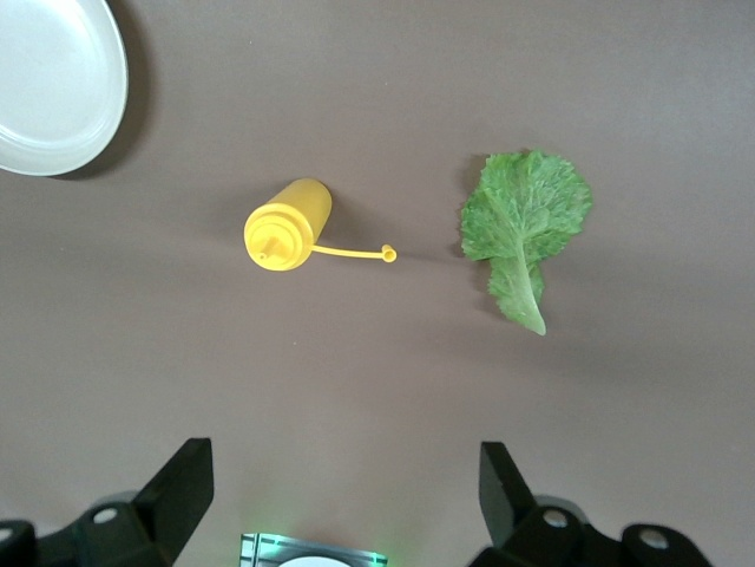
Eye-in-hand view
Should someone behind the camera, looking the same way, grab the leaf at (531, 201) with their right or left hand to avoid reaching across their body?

right

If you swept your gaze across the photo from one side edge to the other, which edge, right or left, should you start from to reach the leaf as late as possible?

left

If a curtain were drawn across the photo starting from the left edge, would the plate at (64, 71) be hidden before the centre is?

yes

